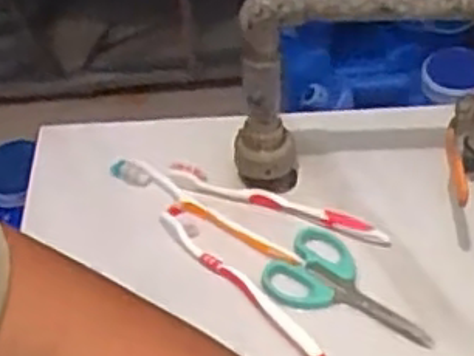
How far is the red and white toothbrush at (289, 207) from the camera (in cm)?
67.7
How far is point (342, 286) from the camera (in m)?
0.618
